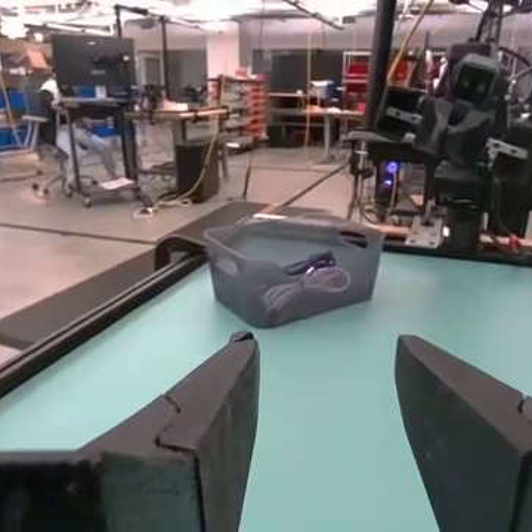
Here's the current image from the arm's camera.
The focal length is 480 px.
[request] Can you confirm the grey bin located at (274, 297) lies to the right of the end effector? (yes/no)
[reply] No
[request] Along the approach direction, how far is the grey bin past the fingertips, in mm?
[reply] 398
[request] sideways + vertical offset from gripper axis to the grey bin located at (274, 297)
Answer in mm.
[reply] 26 left and 157 down
